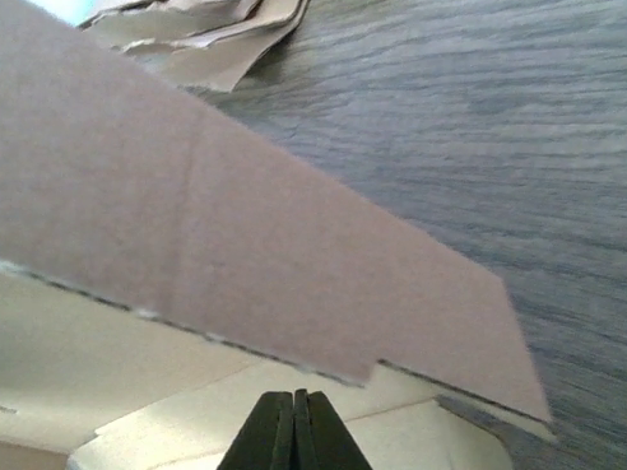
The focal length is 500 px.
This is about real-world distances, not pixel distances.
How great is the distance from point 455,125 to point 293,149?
0.10 metres

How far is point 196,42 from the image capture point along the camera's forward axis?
275mm

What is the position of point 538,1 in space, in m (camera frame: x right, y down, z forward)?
(0.082, -0.085, 0.186)

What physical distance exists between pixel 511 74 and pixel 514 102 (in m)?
0.01

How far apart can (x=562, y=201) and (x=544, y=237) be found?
0.01 meters

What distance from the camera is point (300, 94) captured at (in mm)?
277

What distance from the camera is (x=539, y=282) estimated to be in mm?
156

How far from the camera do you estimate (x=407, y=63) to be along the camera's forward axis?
0.23 m

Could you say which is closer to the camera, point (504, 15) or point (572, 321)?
point (572, 321)

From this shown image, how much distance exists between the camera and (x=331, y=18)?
0.908 ft

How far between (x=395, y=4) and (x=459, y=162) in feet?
0.33

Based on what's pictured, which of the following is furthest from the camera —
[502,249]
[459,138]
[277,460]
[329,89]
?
[329,89]

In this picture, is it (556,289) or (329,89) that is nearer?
(556,289)

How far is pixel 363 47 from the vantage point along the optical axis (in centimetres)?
25.0

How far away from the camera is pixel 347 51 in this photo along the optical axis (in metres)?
0.26

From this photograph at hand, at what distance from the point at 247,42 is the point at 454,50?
14.2 cm

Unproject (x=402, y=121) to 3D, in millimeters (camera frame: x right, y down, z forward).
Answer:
(38, -49, 217)

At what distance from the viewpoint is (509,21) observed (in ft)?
0.63

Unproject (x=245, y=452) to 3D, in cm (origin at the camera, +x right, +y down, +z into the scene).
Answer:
(-0.9, 3.0, 6.8)

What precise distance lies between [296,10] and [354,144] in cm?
11.6

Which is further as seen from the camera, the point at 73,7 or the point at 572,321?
the point at 73,7

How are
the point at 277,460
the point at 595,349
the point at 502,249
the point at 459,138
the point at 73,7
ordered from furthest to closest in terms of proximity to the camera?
the point at 73,7 > the point at 459,138 > the point at 502,249 > the point at 595,349 > the point at 277,460

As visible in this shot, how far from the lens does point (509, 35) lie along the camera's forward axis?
19.1 cm
